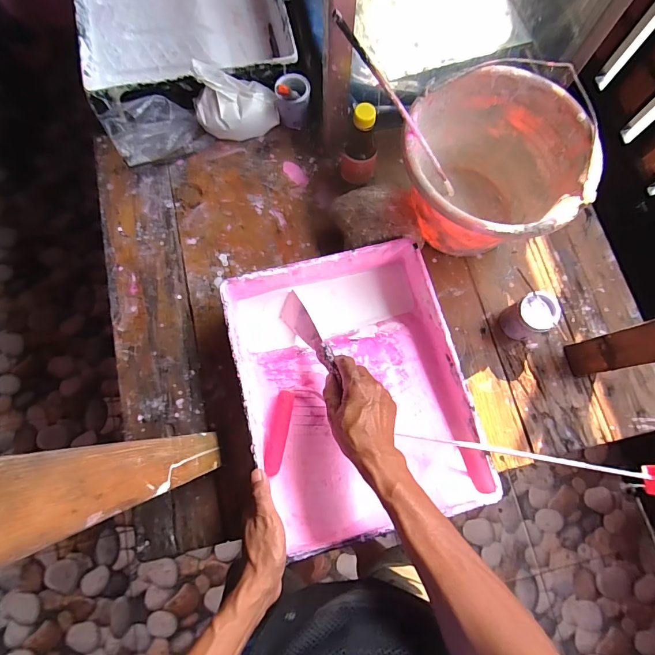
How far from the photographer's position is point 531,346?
587 millimetres

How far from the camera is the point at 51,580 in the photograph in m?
1.161

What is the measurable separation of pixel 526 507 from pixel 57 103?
7.732 ft

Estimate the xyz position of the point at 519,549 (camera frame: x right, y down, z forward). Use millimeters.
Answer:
(598, 692, 1195)

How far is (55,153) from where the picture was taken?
169.9cm

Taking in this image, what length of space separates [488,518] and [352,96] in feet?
4.131

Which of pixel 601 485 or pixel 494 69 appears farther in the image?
pixel 601 485

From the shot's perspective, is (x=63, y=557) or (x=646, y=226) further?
(x=63, y=557)

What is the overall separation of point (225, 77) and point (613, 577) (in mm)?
1672

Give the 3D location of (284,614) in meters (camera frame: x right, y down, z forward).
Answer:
(-0.046, 0.310, 0.414)

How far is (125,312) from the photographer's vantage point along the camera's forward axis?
589mm

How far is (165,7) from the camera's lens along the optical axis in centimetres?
69.7

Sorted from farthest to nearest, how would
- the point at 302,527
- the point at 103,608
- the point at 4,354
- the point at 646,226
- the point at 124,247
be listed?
the point at 4,354 → the point at 103,608 → the point at 646,226 → the point at 124,247 → the point at 302,527

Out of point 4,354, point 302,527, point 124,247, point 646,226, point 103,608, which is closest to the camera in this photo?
point 302,527

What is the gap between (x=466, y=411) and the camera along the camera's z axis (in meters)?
0.496

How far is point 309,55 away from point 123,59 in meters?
0.325

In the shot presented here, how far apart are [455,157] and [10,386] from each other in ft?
5.036

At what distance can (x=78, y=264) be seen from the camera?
1.582 meters

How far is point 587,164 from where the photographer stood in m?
0.483

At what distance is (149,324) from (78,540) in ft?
3.437

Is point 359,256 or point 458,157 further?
point 458,157

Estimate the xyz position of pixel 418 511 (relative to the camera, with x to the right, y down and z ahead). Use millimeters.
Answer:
(84, 170, 355)

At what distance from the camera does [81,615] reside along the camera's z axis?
3.739ft
